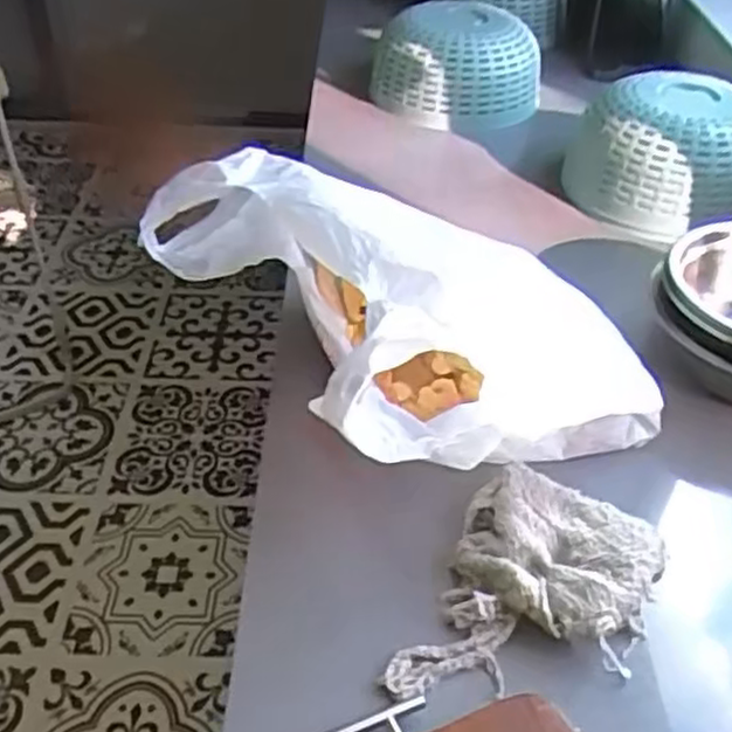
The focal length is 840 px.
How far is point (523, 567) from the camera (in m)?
0.547
